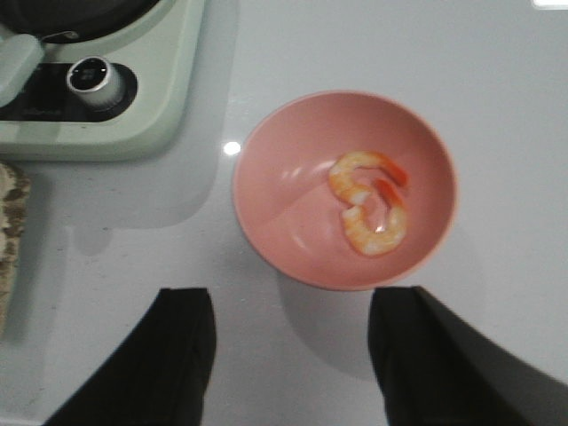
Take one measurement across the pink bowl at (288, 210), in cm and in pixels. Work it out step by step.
Real span ≈ 13.3 cm
Edges: (233, 190), (456, 190)
Span in pixels = 456 - 233 = 223 px
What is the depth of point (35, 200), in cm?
35.4
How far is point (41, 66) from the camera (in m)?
0.33
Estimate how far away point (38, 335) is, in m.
0.31
